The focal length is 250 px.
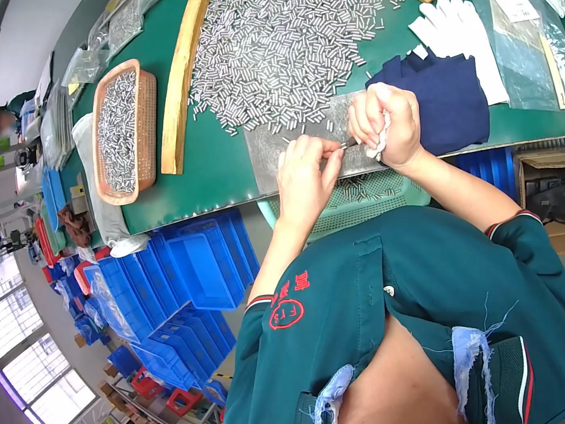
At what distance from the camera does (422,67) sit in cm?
23.4

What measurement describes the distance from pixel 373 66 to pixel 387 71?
0.022 meters

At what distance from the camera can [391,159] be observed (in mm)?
232

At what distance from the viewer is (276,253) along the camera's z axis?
0.334m

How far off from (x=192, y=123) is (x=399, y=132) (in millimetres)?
350

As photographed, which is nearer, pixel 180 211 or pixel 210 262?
pixel 180 211

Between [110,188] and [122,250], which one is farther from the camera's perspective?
[122,250]

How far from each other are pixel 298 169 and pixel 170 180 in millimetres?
297

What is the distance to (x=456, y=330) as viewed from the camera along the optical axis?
0.114 m

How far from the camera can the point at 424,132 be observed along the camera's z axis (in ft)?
0.810

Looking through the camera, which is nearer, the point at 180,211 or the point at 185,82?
the point at 185,82

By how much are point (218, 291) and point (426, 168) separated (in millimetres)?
1160

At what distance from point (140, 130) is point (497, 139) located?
58.8cm

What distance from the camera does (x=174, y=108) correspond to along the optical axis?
1.257 feet

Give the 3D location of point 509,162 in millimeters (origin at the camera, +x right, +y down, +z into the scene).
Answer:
(525, -123, 380)

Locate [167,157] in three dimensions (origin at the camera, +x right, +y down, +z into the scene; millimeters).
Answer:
(-214, -101, 413)

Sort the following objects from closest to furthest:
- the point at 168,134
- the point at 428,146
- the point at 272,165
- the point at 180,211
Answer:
1. the point at 428,146
2. the point at 272,165
3. the point at 168,134
4. the point at 180,211

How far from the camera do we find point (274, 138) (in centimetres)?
35.0

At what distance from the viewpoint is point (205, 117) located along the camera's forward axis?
38.8 cm

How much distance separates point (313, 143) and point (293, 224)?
0.104 metres

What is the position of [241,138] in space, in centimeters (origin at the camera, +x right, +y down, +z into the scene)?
(-6.6, -11.4, 37.2)

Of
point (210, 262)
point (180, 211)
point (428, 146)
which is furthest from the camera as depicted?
point (210, 262)

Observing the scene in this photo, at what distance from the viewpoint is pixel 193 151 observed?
0.418 m
